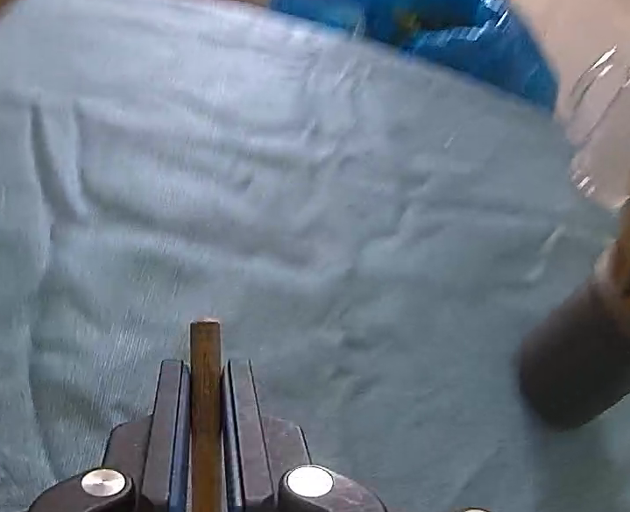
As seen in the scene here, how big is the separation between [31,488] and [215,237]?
176 mm

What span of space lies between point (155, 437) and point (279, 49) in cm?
45.3

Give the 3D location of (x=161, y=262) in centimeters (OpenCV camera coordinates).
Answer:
(-8.4, 0.4, 28.7)

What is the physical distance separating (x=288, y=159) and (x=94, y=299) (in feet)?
0.589

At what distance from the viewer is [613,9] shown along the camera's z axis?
0.749 m

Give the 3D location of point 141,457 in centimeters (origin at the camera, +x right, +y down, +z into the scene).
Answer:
(-3.0, 3.6, 8.8)

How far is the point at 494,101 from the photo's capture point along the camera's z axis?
0.572 meters

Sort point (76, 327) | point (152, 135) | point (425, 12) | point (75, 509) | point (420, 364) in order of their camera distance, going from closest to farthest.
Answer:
point (75, 509) → point (76, 327) → point (420, 364) → point (152, 135) → point (425, 12)

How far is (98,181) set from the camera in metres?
0.306

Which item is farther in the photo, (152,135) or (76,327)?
(152,135)

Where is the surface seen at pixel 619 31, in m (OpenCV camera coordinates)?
(0.528, -0.357, 0.741)

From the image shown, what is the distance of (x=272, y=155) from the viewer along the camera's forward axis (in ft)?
1.236

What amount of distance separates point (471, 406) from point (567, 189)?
304 millimetres

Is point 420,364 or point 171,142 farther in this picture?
point 171,142

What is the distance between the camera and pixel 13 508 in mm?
179

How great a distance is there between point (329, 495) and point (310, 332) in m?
0.216

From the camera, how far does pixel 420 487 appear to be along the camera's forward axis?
0.841 ft

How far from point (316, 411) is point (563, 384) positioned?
15.3 centimetres

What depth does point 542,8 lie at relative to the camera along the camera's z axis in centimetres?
96.0

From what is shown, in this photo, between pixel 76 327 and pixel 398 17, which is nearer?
pixel 76 327

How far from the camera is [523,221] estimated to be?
43.7cm

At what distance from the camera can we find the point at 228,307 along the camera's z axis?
0.932 ft

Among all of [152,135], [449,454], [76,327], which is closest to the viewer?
[76,327]
